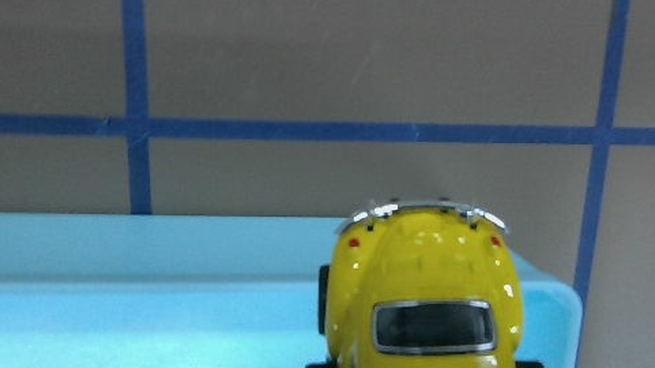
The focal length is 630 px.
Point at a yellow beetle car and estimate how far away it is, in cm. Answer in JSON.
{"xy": [420, 292], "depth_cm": 13.6}
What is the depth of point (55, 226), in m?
0.293
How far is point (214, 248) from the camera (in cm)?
28.4
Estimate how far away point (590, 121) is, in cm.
33.8
